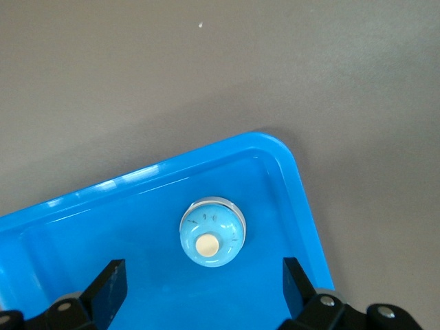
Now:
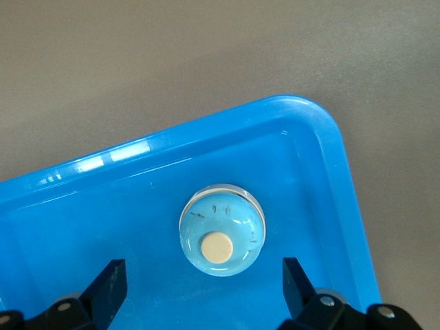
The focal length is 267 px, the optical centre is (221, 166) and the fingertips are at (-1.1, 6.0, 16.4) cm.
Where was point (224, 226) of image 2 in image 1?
[212, 229]
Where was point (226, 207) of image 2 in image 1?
[213, 215]
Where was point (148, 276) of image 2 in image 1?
[156, 269]
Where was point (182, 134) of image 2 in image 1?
[179, 162]
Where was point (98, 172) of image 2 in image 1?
[114, 193]
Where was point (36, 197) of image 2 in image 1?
[66, 213]
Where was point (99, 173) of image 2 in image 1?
[115, 193]
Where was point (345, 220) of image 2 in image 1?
[300, 221]
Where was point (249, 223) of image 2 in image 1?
[232, 226]
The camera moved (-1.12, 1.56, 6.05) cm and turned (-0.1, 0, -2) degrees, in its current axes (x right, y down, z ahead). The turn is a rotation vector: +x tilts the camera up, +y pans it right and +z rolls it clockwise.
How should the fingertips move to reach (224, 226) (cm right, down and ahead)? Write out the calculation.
Match in image 1: (212, 229)
Lens distortion: small
With the camera's turn undone = (212, 229) rotated by (0.1, 0, 2) degrees = (210, 228)
Shift in x = 210 - 224 = -14 px
Pixels from centre = 210 - 221 = -11 px
Depth = (focal length · move right - pixels from centre · move ahead) / shift = (267 · (-1.12) - (-11) · 6.05) / (-14) = (-299.04 - (-66.55)) / (-14) = -232.49 / (-14) = 16.6 cm
Right of the camera = (x - centre x) · depth / focal length = (224 - 221) · 16.6 / 267 = 0.2 cm
Down from the camera = (y - centre y) · depth / focal length = (226 - 166) · 16.6 / 267 = 3.7 cm
From the fingertips = (right, down, depth) - fingertips = (0.2, 3.7, 16.6) - (-1.1, 6.0, 16.4) = (1.3, -2.3, 0.2) cm
Is that point where the fingertips would close? no
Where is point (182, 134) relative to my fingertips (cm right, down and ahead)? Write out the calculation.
Match in image 1: (179, 162)
Lens distortion: small
With the camera's turn undone = (179, 162) rotated by (0.1, 0, 2) degrees = (179, 160)
Shift in y = 160 - 134 = 26 px
Pixels from centre = 160 - 166 = -6 px
Depth = (focal length · move down - pixels from centre · move ahead) / shift = (267 · 1.56 - (-6) · 6.05) / 26 = (416.52 - (-36.3)) / 26 = 452.82 / 26 = 17.4 cm
Right of the camera = (x - centre x) · depth / focal length = (182 - 221) · 17.4 / 267 = -2.5 cm
Down from the camera = (y - centre y) · depth / focal length = (134 - 166) · 17.4 / 267 = -2.1 cm
From the fingertips = (right, down, depth) - fingertips = (-2.5, -2.1, 17.4) - (-1.1, 6.0, 16.4) = (-1.4, -8.1, 1.0) cm
Is that point where the fingertips would close? no
